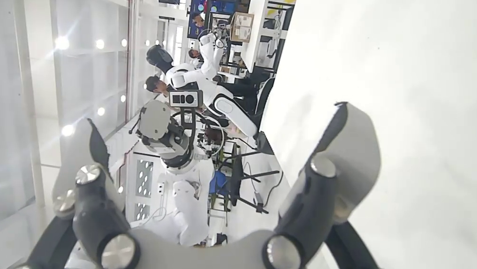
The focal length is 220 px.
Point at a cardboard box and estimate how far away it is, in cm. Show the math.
Pixel: (241, 23)
Opposite edges: (239, 42), (243, 13)
Span in pixels = √((243 − 239)² + (42 − 13)²) = 29 px
Real span ≈ 22.7 cm
Distance = focal length × real span ÷ span in pixels = 220 × 22.7 ÷ 29 = 172.2 cm
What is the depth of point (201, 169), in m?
0.454
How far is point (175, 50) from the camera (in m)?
5.633
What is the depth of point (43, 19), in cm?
314.4
